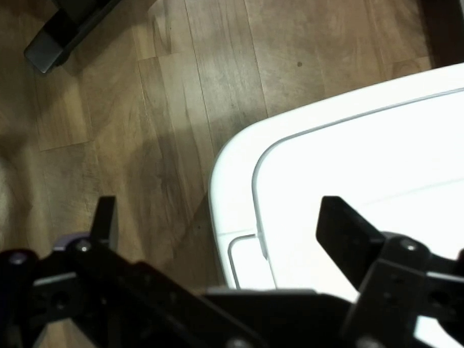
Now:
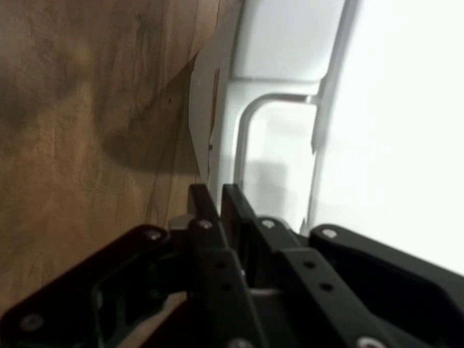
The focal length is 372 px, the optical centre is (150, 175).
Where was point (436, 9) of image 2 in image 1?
[293, 185]
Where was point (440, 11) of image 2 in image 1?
[295, 186]
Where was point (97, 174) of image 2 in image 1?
hidden
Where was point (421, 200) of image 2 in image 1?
[330, 268]
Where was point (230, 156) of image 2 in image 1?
[230, 270]
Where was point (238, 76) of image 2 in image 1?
[221, 232]
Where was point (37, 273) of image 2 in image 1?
out of view
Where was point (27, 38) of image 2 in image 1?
[84, 212]
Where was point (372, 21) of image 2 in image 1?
[268, 197]
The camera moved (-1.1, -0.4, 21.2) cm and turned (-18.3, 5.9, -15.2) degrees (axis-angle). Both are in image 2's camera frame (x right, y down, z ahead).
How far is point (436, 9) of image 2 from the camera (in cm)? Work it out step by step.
In image 1: (293, 185)
Lens distortion: small
Without the rotation = (293, 185) rotated by (18.3, -5.9, 15.2) degrees = (262, 99)
Parallax in x = 262 - 436 = -174 px
Pixels from centre = 262 - 150 = 112 px
Depth = (focal length * move right - pixels from centre * move ahead) / parallax = (372 * (-1.1) - 112 * 21.2) / (-174) = (-409.2 - 2374.4) / (-174) = -2783.6 / (-174) = 16.0 cm
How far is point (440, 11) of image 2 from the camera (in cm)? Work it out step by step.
In image 1: (295, 186)
Lens distortion: small
Without the rotation = (295, 186) rotated by (18.3, -5.9, 15.2) degrees = (264, 100)
Parallax in x = 264 - 440 = -176 px
Pixels from centre = 264 - 150 = 114 px
Depth = (focal length * move right - pixels from centre * move ahead) / parallax = (372 * (-1.1) - 114 * 21.2) / (-176) = (-409.2 - 2416.8) / (-176) = -2826 / (-176) = 16.1 cm
